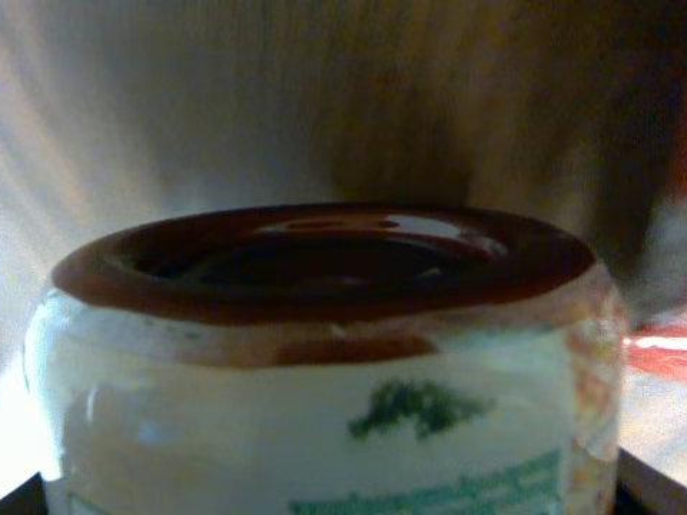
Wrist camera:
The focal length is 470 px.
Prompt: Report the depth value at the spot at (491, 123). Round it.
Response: roughly 7 centimetres

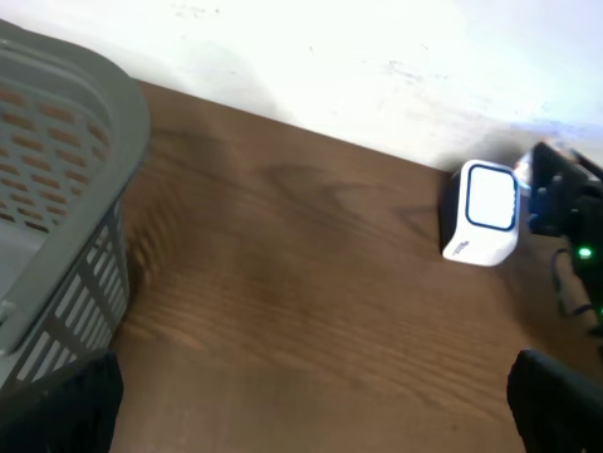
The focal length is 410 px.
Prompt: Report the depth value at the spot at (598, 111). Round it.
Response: roughly 50 centimetres

